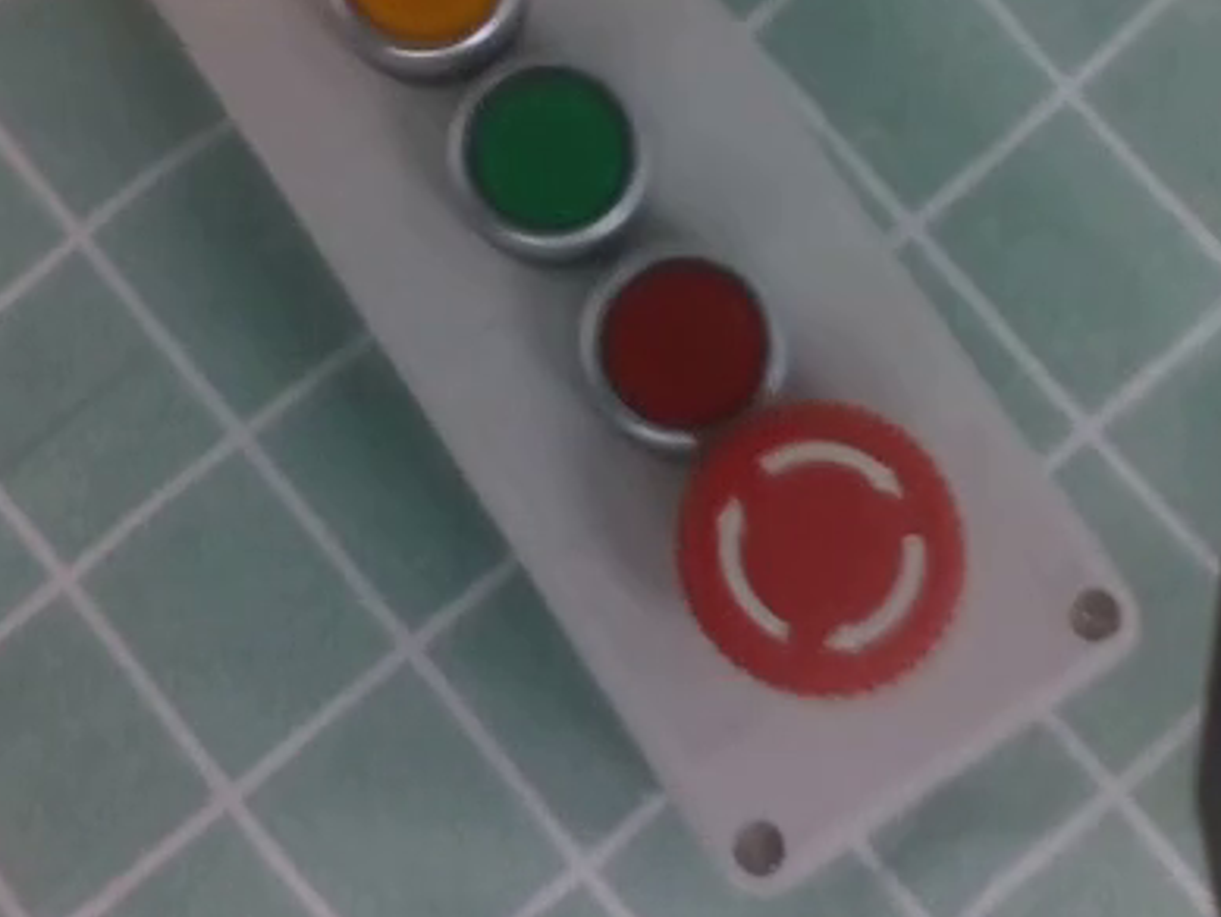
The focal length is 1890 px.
1. In this image, is the button at (817, 535) narrower than 0.7 inches? (yes/no)
no
